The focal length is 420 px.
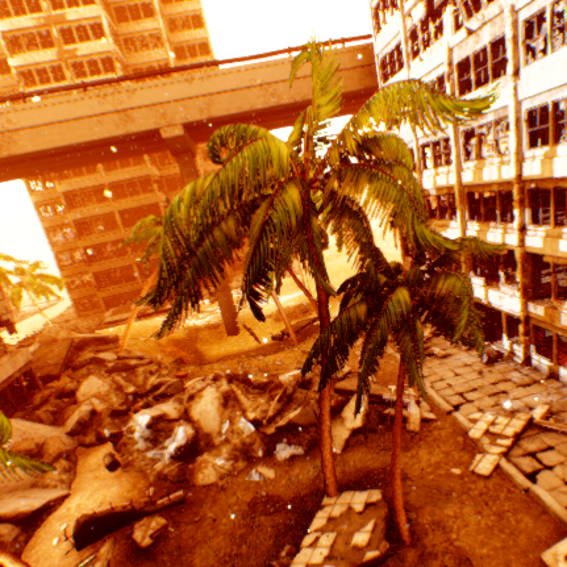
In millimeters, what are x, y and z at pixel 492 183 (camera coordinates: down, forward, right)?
(-4587, 19862, 9919)

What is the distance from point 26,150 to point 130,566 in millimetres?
29737

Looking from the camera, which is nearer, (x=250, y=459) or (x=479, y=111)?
(x=479, y=111)

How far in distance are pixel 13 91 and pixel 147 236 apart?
35.9 meters

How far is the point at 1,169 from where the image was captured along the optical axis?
36.3m

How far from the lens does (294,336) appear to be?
29137 mm

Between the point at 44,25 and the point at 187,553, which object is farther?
the point at 44,25

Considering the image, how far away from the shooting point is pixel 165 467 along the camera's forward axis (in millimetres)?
17029

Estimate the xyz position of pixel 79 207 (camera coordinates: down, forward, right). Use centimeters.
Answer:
(-853, 5367, -2389)

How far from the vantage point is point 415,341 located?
29.4 feet

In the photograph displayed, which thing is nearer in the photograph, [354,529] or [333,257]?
[354,529]

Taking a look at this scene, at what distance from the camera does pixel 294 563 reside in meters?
11.0

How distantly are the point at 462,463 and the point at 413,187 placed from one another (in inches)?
387

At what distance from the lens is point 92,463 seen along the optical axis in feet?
62.0

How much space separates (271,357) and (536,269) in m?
15.0

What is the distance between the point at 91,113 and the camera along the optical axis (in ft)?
106

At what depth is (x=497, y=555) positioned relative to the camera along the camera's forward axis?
32.9ft

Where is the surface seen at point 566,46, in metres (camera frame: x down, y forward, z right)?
(-7.82, 14.54, 9.54)

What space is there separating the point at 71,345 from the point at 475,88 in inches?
1137

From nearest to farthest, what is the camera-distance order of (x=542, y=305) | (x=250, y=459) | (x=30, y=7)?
(x=250, y=459)
(x=542, y=305)
(x=30, y=7)

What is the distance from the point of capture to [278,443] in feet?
54.7

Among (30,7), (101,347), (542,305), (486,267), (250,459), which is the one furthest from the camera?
(30,7)

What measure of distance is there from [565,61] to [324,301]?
12049 mm
